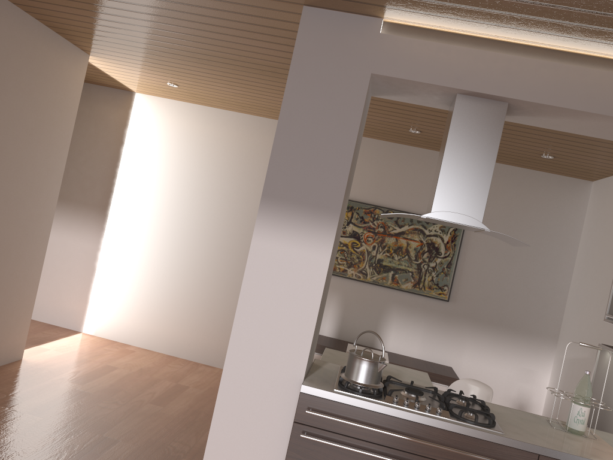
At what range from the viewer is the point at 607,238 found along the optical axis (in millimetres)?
4621

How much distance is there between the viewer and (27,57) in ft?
12.7

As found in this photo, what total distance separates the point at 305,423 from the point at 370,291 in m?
3.06

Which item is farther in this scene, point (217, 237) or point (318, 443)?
point (217, 237)

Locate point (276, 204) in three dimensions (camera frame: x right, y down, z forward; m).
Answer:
(-0.15, -0.13, 2.61)

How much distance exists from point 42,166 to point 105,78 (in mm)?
1550

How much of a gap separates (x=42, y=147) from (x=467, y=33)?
3379 millimetres

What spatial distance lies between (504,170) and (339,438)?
12.3 feet

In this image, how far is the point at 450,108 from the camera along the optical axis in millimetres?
2760

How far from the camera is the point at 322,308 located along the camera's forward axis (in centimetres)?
283

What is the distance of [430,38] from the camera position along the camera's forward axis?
8.45 ft

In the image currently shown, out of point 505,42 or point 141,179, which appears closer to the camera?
point 505,42

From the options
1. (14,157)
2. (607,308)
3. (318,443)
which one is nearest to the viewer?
(318,443)

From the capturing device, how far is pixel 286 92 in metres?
2.62

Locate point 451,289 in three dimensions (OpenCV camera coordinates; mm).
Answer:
(1453, 599, 5335)

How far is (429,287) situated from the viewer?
17.6 ft

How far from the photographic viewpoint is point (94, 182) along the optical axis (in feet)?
19.2

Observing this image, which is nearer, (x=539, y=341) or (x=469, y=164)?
(x=469, y=164)

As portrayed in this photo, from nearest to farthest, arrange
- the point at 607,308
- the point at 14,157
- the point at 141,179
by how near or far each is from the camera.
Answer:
the point at 607,308, the point at 14,157, the point at 141,179

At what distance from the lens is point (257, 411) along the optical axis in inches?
102

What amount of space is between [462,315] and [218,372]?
255cm

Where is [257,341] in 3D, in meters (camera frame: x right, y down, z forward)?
(-0.24, 0.54, 2.60)

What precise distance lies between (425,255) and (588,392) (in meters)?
2.78
